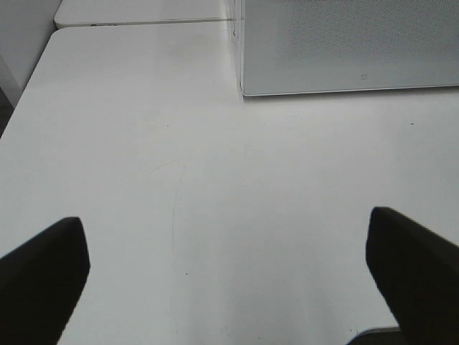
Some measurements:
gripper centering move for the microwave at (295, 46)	Right: 9.3 cm, then up: 4.3 cm.
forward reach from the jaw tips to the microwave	38.0 cm.
